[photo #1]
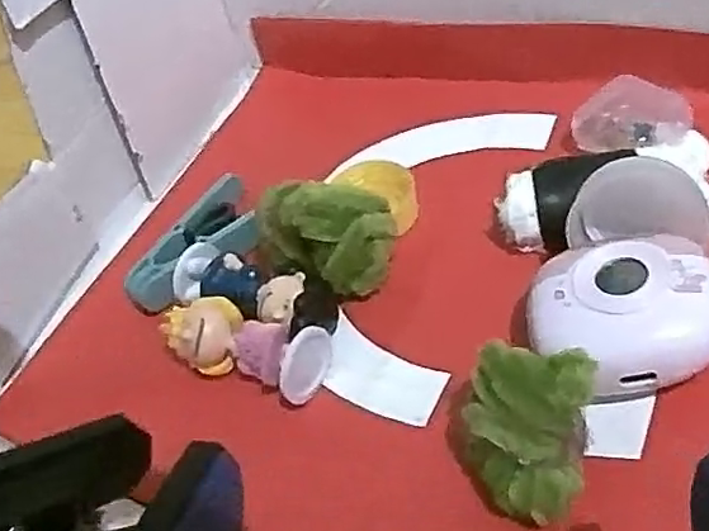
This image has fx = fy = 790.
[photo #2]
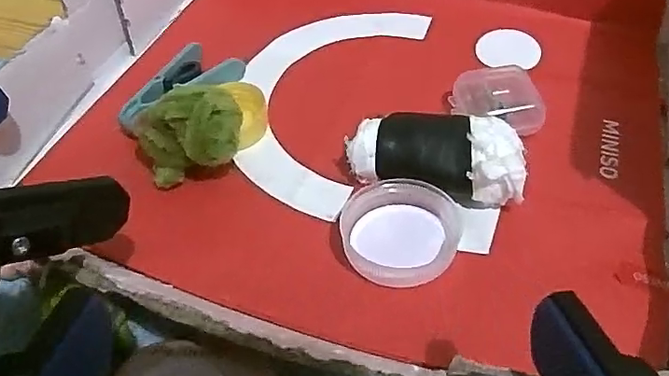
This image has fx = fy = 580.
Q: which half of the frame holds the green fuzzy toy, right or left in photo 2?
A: left
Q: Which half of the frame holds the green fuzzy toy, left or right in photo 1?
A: right
